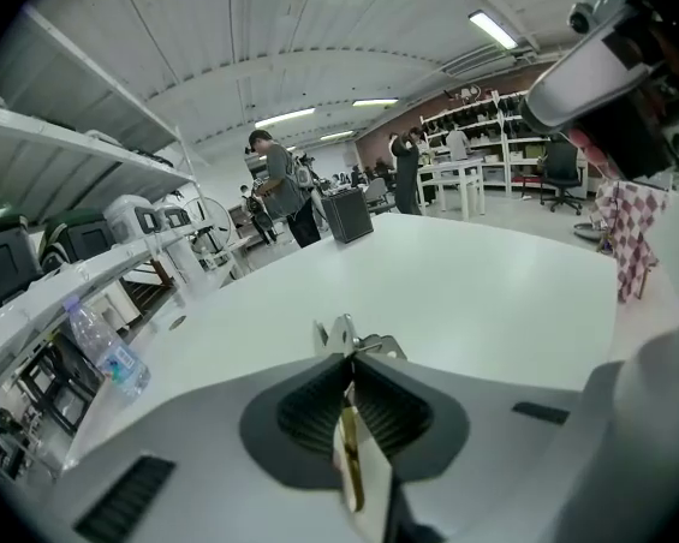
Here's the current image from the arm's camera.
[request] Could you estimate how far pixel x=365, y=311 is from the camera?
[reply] It's roughly 0.219 metres from the lens.
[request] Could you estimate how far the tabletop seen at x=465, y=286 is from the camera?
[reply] It's roughly 0.192 metres from the lens.
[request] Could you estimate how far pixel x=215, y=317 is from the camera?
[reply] It's roughly 0.335 metres from the lens.
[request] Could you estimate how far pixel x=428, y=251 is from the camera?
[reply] It's roughly 0.289 metres from the lens.
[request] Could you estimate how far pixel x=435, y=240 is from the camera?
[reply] It's roughly 0.311 metres from the lens.
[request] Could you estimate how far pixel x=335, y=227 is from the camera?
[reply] It's roughly 0.449 metres from the lens.
